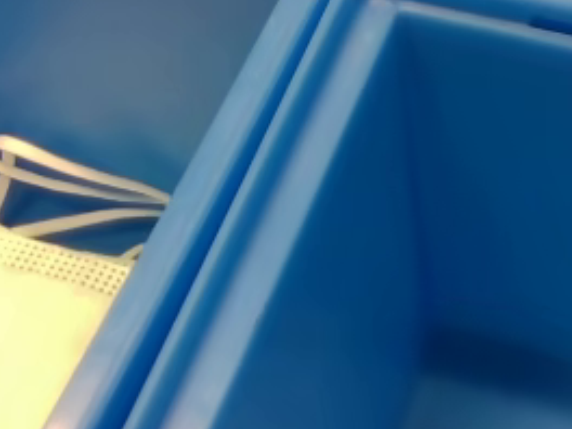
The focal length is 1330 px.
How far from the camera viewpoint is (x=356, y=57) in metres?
0.246

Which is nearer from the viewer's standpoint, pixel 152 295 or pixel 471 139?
pixel 152 295

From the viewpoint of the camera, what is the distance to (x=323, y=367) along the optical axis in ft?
0.843

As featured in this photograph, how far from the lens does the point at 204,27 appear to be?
0.287 meters

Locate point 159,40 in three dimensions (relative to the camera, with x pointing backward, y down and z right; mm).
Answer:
(-298, -38, -28)

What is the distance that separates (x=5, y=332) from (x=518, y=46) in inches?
6.70

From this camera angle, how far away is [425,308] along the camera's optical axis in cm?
32.7

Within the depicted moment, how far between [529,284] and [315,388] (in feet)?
0.239

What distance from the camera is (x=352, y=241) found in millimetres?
256

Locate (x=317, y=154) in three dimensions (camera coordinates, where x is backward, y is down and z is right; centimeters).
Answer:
(-23.6, -1.1, 0.6)

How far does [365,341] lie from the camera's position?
28.2 cm

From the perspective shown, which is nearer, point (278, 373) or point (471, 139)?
point (278, 373)

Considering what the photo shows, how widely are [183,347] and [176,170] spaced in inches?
5.12

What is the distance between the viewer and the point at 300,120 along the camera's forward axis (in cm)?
23.9

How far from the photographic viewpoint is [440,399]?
0.329 m

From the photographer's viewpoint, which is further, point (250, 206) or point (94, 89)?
point (94, 89)

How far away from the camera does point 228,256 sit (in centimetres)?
22.3

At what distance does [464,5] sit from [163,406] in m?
0.091

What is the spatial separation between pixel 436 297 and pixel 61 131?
0.104m

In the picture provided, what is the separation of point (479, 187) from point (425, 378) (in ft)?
0.232

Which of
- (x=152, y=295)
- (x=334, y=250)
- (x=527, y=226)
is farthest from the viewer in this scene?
(x=527, y=226)

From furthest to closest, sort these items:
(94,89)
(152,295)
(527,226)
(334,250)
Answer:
(94,89)
(527,226)
(334,250)
(152,295)

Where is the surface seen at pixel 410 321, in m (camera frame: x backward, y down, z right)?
(-0.316, 0.026, 0.030)
